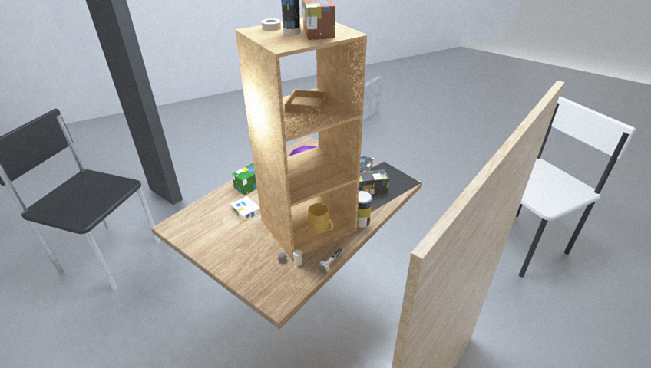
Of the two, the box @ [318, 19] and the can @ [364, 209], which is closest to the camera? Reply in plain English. Of the box @ [318, 19] and the can @ [364, 209], the one in front from the camera's view is the box.
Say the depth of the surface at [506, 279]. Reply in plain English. The surface at [506, 279] sits 2.24 m from the camera.
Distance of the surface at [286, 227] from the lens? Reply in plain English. In this image, the depth of the surface at [286, 227] is roughly 1.25 m.
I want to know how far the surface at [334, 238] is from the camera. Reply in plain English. The surface at [334, 238] lies at roughly 1.38 m from the camera.
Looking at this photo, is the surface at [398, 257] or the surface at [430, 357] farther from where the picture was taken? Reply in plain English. Looking at the surface at [398, 257] and the surface at [430, 357], the one further back is the surface at [398, 257].
